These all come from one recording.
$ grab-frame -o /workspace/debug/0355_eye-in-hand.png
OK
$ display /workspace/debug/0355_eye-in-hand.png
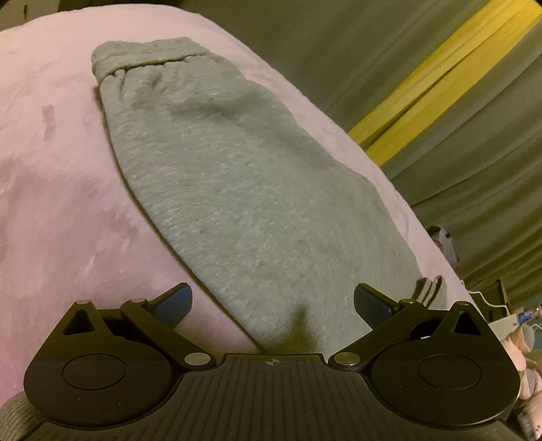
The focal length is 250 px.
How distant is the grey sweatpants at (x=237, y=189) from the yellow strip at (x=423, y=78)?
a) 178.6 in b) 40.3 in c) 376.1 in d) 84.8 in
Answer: b
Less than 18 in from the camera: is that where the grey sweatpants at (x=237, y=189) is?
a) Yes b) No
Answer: a
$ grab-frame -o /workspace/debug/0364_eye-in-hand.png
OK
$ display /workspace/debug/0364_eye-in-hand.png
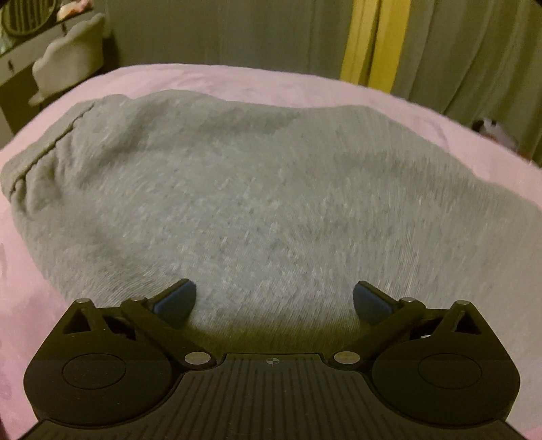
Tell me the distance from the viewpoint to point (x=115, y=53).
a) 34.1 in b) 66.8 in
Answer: a
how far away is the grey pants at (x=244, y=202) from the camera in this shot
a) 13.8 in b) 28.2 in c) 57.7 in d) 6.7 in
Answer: d
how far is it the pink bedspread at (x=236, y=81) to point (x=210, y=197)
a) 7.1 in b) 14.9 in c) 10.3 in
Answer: c
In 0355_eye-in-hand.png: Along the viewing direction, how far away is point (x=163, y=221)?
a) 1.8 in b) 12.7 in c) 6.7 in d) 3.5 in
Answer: c
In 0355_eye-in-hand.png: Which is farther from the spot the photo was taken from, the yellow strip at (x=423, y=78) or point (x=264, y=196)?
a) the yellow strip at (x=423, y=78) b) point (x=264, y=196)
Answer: a
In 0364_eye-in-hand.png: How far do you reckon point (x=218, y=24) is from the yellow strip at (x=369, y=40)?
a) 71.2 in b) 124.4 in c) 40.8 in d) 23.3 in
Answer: d
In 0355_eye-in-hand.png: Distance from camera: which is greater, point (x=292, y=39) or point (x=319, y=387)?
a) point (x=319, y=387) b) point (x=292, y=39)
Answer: b
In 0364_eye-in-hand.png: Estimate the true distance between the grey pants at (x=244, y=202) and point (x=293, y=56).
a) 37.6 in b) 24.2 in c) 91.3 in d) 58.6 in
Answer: a
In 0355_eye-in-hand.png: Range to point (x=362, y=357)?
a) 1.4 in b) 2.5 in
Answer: b
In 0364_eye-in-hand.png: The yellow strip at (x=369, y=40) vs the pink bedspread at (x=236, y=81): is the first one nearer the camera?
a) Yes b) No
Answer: b
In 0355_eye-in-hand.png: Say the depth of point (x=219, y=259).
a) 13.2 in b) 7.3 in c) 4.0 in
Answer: b
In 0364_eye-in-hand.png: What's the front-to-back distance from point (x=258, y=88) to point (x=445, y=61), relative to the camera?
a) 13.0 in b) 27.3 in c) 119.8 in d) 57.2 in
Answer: a
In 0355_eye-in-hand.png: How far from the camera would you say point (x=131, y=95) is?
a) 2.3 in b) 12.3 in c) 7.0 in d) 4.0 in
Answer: c
